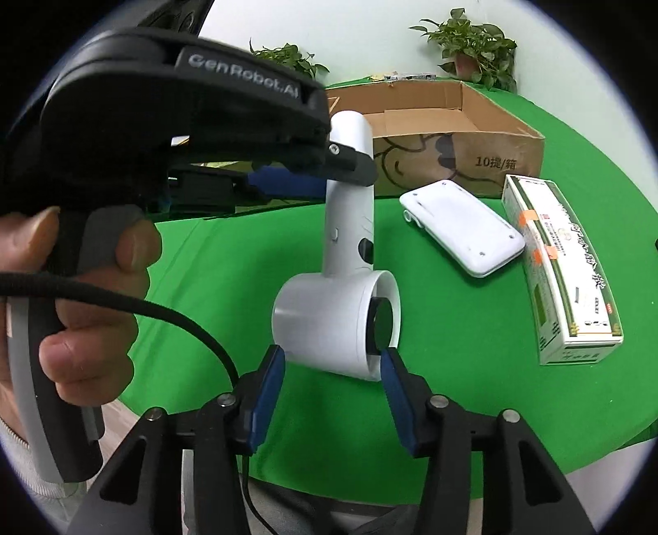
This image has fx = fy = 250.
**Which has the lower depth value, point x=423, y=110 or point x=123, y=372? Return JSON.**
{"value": "point x=123, y=372"}

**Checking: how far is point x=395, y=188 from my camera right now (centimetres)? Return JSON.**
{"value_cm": 22.2}

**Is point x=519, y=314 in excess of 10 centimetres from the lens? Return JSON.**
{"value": true}

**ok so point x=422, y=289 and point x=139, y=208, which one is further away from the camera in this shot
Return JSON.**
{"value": "point x=422, y=289"}

